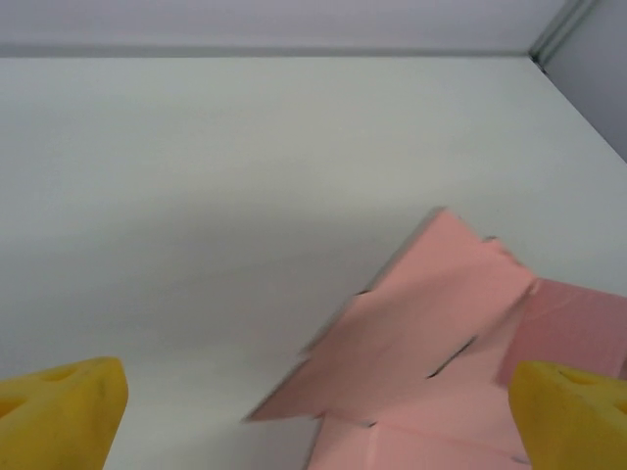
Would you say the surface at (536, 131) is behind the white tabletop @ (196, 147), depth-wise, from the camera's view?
Yes
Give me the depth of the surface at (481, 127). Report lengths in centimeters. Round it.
50 centimeters
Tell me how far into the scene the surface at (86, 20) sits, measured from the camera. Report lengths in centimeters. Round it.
39 centimeters
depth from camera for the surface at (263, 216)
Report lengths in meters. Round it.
0.34 meters
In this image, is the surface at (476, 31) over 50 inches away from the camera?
No
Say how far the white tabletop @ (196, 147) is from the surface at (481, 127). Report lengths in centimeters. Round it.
36 centimeters
